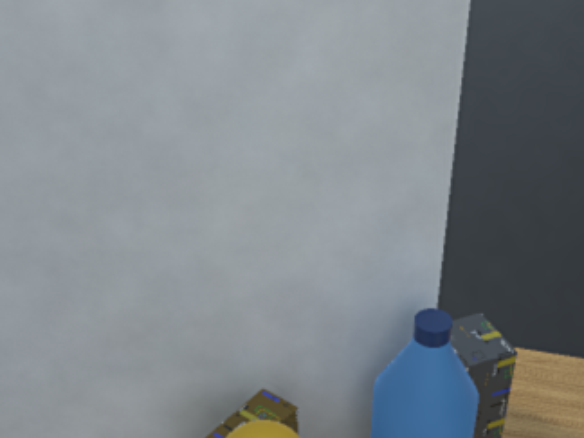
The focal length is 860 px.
What's the depth of the surface at (265,262) in this frame? Report lengths in centimetres.
70.7 centimetres
Estimate how far from the lens the surface at (343,127) is. Report lengths in centimetres.
64.9 centimetres
Tell me how far into the scene the surface at (337,381) sits, measured from the camera. Report lengths in centimetres.
78.6 centimetres
Compute the norm of the vector from the surface at (274,211) to the surface at (291,419). Report lengths in centimetres.
19.6 centimetres
Need depth of the surface at (148,274) from the camera. Report lengths in centimetres.
70.1 centimetres
